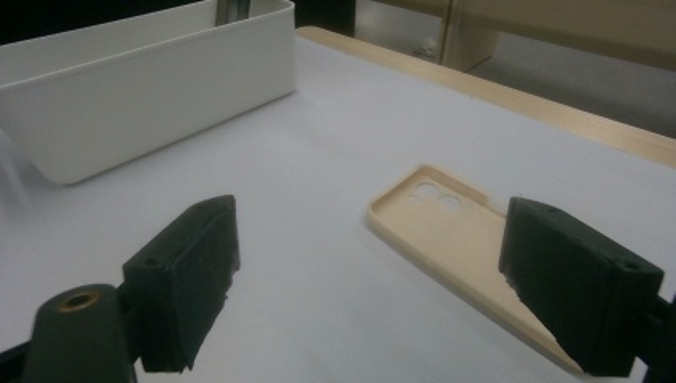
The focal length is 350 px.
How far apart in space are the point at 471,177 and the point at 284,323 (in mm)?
193

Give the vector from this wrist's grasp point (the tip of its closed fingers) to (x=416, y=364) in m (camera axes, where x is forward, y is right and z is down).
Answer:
(0.072, 0.034, 0.086)

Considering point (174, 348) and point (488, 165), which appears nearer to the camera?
point (174, 348)

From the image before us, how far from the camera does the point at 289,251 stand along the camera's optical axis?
24.3 centimetres

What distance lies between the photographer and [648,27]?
1.201 m

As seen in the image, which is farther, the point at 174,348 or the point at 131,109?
the point at 131,109

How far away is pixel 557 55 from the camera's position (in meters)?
2.137

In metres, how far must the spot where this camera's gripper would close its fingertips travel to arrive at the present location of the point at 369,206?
0.149

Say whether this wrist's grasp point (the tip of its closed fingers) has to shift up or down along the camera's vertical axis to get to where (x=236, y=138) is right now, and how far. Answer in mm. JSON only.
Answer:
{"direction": "up", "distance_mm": 60}

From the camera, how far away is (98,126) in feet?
0.941

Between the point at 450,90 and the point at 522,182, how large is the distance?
169 millimetres

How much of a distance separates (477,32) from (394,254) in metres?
2.048

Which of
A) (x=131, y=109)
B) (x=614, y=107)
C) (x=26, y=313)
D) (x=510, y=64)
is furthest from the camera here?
(x=510, y=64)

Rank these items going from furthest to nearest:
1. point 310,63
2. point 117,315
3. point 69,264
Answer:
point 310,63 > point 69,264 > point 117,315

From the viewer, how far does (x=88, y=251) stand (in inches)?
9.76

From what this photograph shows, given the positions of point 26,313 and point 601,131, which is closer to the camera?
point 26,313

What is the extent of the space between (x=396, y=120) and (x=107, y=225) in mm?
278

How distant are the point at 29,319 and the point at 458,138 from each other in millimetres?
357

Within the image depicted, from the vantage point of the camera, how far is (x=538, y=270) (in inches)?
3.21

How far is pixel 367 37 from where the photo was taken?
7.994 feet

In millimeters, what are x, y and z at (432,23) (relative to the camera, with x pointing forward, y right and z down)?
(2622, 726, -1279)

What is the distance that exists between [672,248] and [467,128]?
0.182 meters

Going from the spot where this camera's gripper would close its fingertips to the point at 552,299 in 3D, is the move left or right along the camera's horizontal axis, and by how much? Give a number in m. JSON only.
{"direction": "right", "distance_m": 0.039}

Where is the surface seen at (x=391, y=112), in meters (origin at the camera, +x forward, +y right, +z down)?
(0.378, 0.059, -0.086)

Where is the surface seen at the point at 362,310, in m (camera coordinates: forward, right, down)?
(0.209, 0.015, 0.072)

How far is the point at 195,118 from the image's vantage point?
34.1 centimetres

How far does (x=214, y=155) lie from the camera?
328mm
